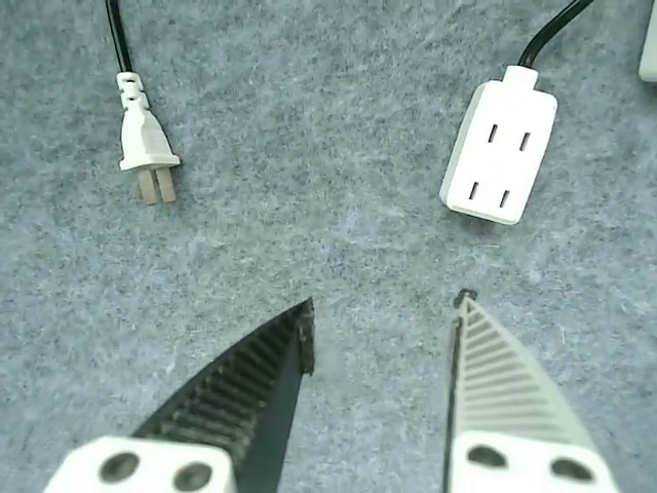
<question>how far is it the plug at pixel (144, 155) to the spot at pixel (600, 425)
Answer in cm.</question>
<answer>Approx. 23.6 cm.</answer>
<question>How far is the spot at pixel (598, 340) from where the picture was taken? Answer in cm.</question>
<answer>Approx. 20.8 cm.</answer>
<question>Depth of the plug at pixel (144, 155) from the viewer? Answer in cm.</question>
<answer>Approx. 18.0 cm.</answer>
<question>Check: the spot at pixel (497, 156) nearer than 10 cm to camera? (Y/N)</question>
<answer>N.</answer>
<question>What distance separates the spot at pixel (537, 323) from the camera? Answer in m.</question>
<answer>Approx. 0.208 m.</answer>
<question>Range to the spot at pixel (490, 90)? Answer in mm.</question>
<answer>Approx. 168 mm.</answer>
